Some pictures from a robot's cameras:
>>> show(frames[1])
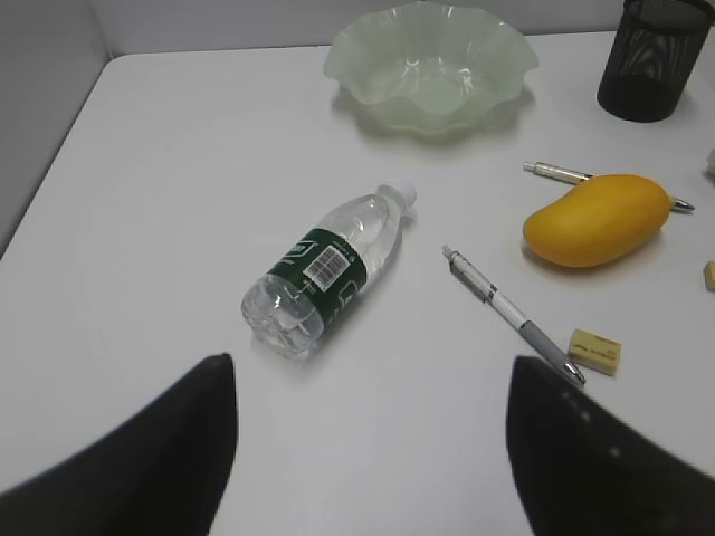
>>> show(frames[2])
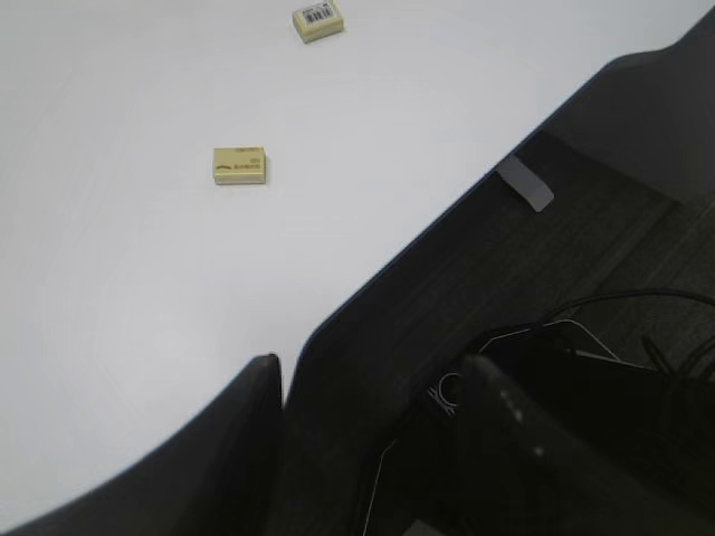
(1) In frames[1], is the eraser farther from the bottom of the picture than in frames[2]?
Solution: no
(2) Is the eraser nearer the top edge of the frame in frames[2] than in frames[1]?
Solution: yes
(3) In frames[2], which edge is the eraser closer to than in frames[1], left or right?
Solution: left
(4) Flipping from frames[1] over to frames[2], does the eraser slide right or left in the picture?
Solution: left
